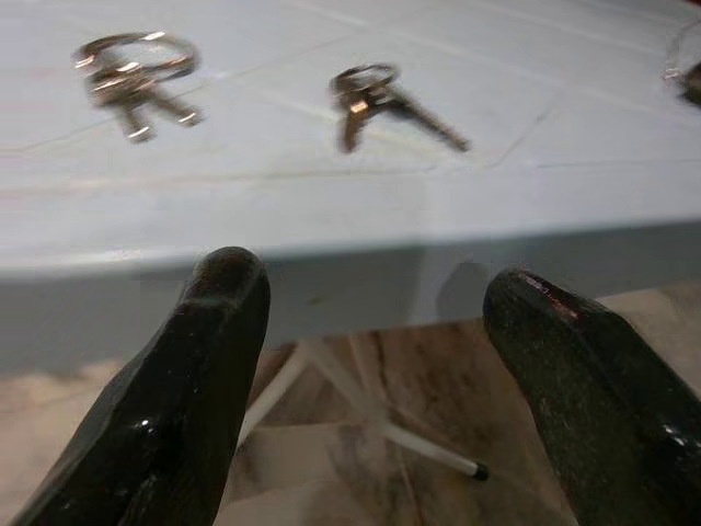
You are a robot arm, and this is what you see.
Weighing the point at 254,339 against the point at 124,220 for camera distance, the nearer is the point at 254,339.
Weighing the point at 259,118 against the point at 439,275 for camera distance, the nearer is the point at 439,275.
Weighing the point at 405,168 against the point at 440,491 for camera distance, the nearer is the point at 405,168.
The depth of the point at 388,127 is 0.17 metres.
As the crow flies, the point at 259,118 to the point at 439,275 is 0.09 metres.
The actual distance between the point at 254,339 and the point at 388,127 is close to 0.11 metres.
